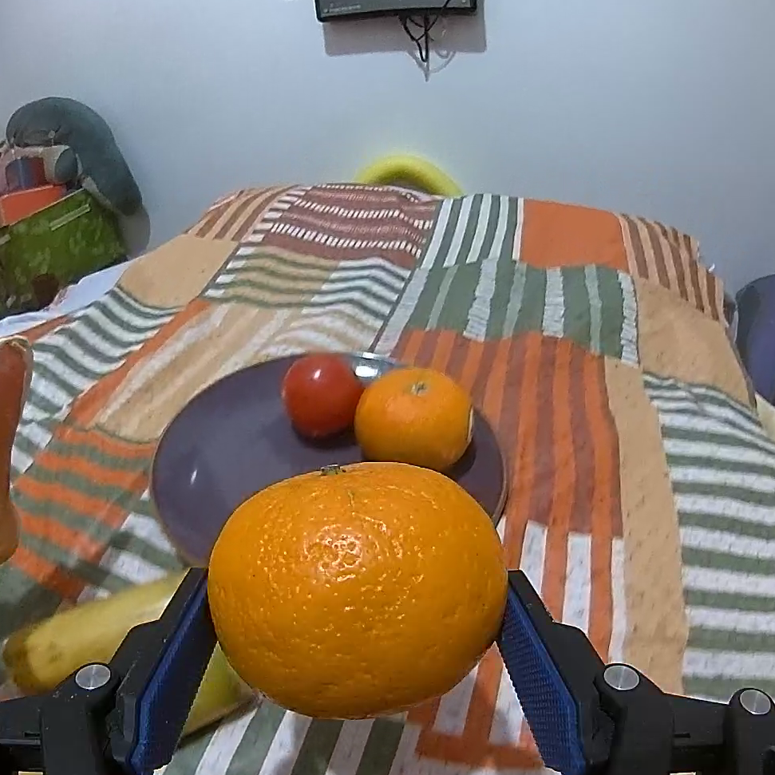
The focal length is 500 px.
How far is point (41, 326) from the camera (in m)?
0.460
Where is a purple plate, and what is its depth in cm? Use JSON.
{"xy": [231, 442], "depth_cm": 29.0}
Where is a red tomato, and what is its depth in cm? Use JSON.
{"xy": [320, 385], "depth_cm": 27.5}
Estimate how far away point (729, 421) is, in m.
0.288
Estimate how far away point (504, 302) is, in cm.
39.3
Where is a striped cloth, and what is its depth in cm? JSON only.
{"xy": [662, 525], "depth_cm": 22.7}
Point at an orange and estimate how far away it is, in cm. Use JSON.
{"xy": [356, 586], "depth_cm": 8.5}
